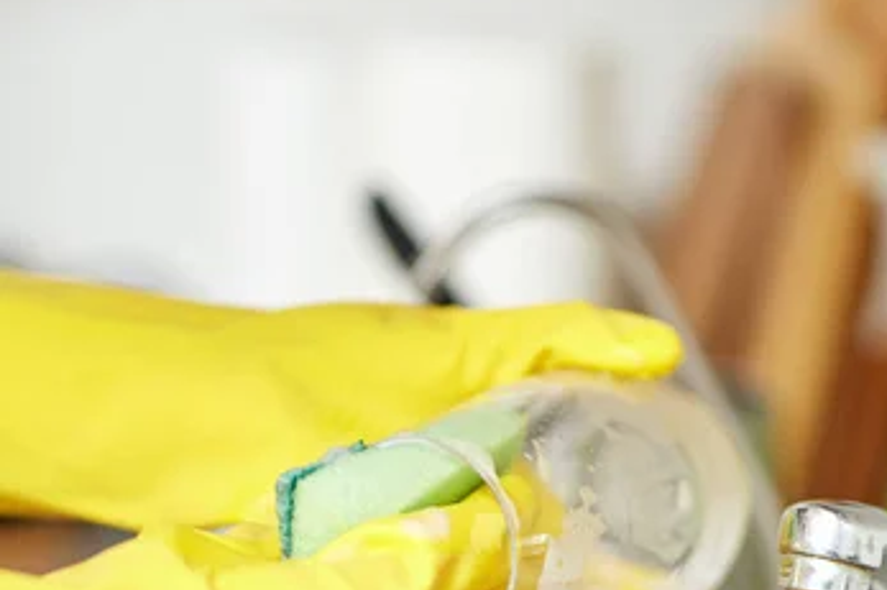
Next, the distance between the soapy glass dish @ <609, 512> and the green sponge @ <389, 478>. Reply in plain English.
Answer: roughly 11.3 centimetres
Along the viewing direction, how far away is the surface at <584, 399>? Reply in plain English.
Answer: The camera is 102.1 centimetres from the surface at <584, 399>.
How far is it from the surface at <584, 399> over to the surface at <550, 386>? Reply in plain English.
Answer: Around 1.0 centimetres, point to point.
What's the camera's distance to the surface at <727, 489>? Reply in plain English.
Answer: Estimated at 103.2 centimetres.
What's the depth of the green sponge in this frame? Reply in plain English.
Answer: Around 92.1 centimetres.
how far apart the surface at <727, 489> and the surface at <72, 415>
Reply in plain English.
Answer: Close to 19.3 centimetres.
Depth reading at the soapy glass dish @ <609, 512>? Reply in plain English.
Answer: Roughly 101.7 centimetres from the viewpoint.
